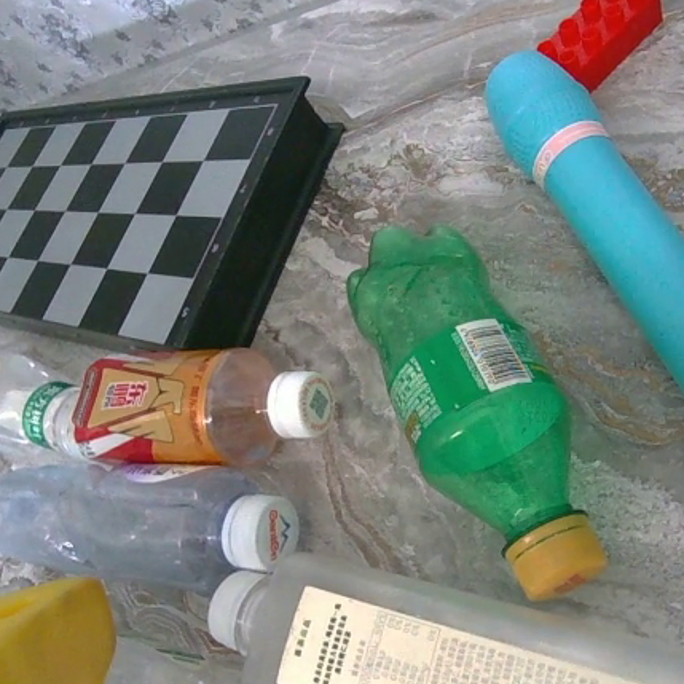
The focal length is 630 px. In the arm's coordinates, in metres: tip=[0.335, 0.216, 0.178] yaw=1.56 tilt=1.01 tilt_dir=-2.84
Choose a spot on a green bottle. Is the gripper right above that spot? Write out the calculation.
Green bottle: pixel (483, 413)
Where the gripper would land: (582, 650)
Offset right in the picture ≈ -0.021 m
Offset up in the picture ≈ 0.075 m
Picture right, in the arm's axes = (cos(yaw), sin(yaw)) = (cos(1.56), sin(1.56)) = (0.011, 1.000)
Picture up, in the arm's axes = (-sin(yaw), cos(yaw)) = (-1.000, 0.011)
Move = offset right × picture right + offset up × picture up = -0.021 × (0.011, 1.000) + 0.075 × (-1.000, 0.011) = (-0.075, -0.020) m
New position = tip + move = (0.335, 0.216) + (-0.075, -0.020) = (0.260, 0.196) m
Distance to move = √((-0.075)² + (-0.020)²) = 0.078 m
Lined up (within 0.02 m)? 0.078 ≥ 0.02, so no
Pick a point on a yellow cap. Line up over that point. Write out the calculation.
Yellow cap: pixel (558, 557)
Where the gripper would land: (582, 650)
Offset right in the picture ≈ -0.005 m
Offset up in the picture ≈ 0.028 m
Picture right, in the arm's axes = (cos(yaw), sin(yaw)) = (cos(1.56), sin(1.56)) = (0.011, 1.000)
Picture up, in the arm's axes = (-sin(yaw), cos(yaw)) = (-1.000, 0.011)
Move = offset right × picture right + offset up × picture up = -0.005 × (0.011, 1.000) + 0.028 × (-1.000, 0.011) = (-0.028, -0.005) m
New position = tip + move = (0.335, 0.216) + (-0.028, -0.005) = (0.307, 0.211) m
Distance to move = √((-0.028)² + (-0.005)²) = 0.028 m
Lined up before the move (within 0.02 m)? 0.028 ≥ 0.02, so no
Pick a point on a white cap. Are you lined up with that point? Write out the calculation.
White cap: pixel (300, 400)
Where the gripper would land: (582, 650)
Offset right in the picture ≈ -0.109 m
Offset up in the picture ≈ 0.105 m
Picture right, in the arm's axes = (cos(yaw), sin(yaw)) = (cos(1.56), sin(1.56)) = (0.011, 1.000)
Picture up, in the arm's axes = (-sin(yaw), cos(yaw)) = (-1.000, 0.011)
Move = offset right × picture right + offset up × picture up = -0.109 × (0.011, 1.000) + 0.105 × (-1.000, 0.011) = (-0.106, -0.108) m
New position = tip + move = (0.335, 0.216) + (-0.106, -0.108) = (0.229, 0.108) m
Distance to move = √((-0.106)² + (-0.108)²) = 0.151 m
Lined up (within 0.02 m)? 0.151 ≥ 0.02, so no
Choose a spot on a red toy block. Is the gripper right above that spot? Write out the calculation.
Red toy block: pixel (614, 18)
Where the gripper would land: (582, 650)
Offset right in the picture ≈ 0.053 m
Offset up in the picture ≈ 0.285 m
Picture right, in the arm's axes = (cos(yaw), sin(yaw)) = (cos(1.56), sin(1.56)) = (0.011, 1.000)
Picture up, in the arm's axes = (-sin(yaw), cos(yaw)) = (-1.000, 0.011)
Move = offset right × picture right + offset up × picture up = 0.053 × (0.011, 1.000) + 0.285 × (-1.000, 0.011) = (-0.284, 0.056) m
New position = tip + move = (0.335, 0.216) + (-0.284, 0.056) = (0.051, 0.272) m
Distance to move = √((-0.284)² + 0.056²) = 0.289 m
Lined up (within 0.02 m)? 0.289 ≥ 0.02, so no
